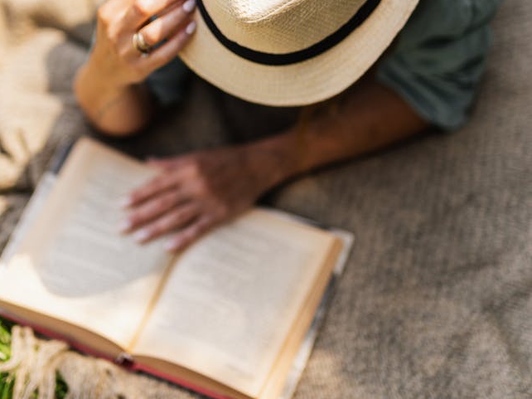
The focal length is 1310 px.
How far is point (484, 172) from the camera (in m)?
1.280
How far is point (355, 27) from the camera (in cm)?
102.1
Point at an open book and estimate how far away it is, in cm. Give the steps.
Position in the image: (165, 294)
Edge pixels: (14, 238), (313, 333)
Span in pixels = √((313 − 14)² + (333 − 238)²) = 314 px
Real span ≈ 29.4 cm
Depth = focal length × real span / span in pixels = 1310 × 29.4 / 314 = 122.7 cm
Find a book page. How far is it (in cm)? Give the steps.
Position in the image: (87, 250)
Edge pixels: (77, 325), (99, 144)
Span in pixels = √((99 − 77)² + (325 − 144)²) = 182 px
Real span ≈ 17.2 cm
Depth = focal length × real span / span in pixels = 1310 × 17.2 / 182 = 123.8 cm
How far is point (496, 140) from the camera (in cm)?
129.1
